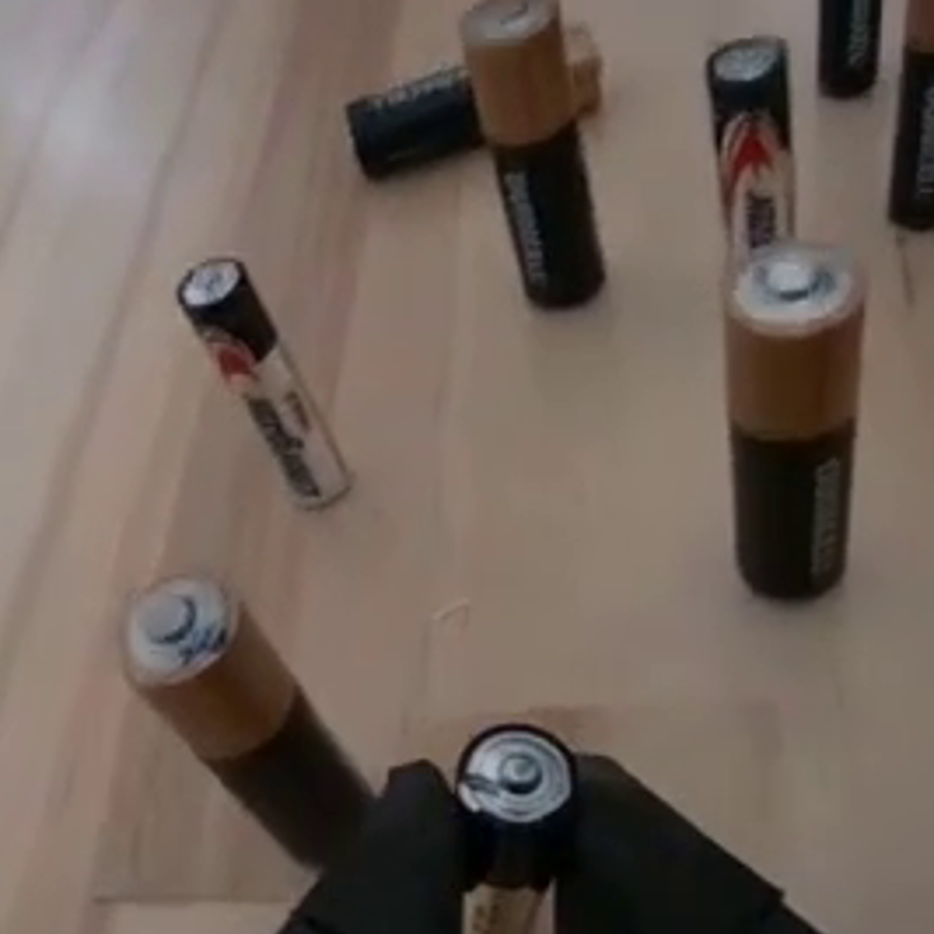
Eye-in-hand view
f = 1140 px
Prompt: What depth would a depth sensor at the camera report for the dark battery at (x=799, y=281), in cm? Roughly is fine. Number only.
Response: 11

